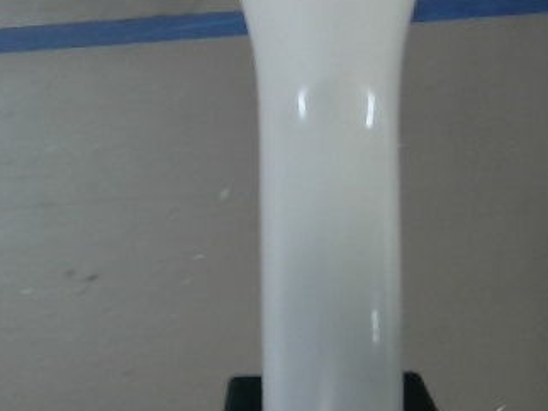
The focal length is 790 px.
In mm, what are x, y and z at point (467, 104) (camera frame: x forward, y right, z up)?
(321, 79, 41)

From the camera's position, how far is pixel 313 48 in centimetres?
12.6

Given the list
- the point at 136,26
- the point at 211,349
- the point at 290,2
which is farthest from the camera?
the point at 211,349

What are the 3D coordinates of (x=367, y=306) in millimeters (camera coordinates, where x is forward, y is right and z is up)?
(130, 15, -16)

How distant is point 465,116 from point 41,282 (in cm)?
19.7

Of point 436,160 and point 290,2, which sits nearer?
point 290,2

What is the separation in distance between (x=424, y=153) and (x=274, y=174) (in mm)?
208

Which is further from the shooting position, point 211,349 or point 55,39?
point 211,349

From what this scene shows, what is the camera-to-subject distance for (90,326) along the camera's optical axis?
362mm

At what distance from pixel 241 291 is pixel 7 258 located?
0.10 m

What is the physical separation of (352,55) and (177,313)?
25.0 cm

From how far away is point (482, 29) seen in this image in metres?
0.31

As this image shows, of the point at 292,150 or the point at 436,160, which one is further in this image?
the point at 436,160

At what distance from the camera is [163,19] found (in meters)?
0.30

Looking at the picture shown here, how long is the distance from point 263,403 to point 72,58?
0.21m

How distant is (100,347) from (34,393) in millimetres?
42

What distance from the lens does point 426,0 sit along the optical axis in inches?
11.87

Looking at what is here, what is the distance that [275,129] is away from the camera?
131 mm

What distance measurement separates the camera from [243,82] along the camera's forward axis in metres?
0.31

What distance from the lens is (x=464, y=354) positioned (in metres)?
0.37

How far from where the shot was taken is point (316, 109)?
0.13 metres

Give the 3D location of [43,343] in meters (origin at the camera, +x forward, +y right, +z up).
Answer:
(0.365, -0.105, -0.063)

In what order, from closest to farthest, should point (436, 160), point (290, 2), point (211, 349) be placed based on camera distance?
point (290, 2), point (436, 160), point (211, 349)
